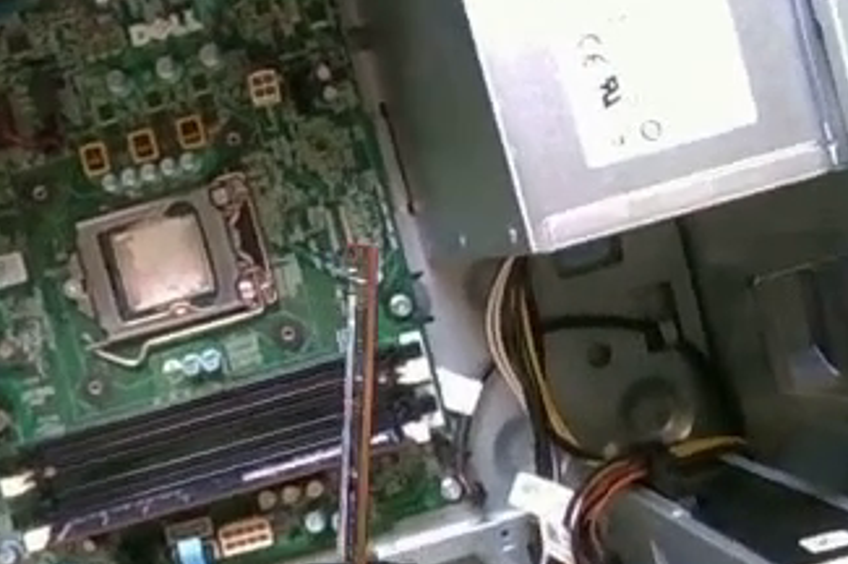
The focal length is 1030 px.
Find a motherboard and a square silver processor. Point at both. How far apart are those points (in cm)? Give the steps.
Motherboard: pixel (40, 233), depth ≈ 38.7 cm
Square silver processor: pixel (178, 259), depth ≈ 38.2 cm
Gap in the image plane ≈ 5.3 cm
Depth gap = 38.7 - 38.2 = 0.5 cm
Total distance = √(gap in the image plane² + depth gap²) = √(5.3² + 0.5²) = 5.3 cm
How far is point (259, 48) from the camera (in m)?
0.384
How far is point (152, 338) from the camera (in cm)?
38.6
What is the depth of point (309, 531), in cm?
38.6
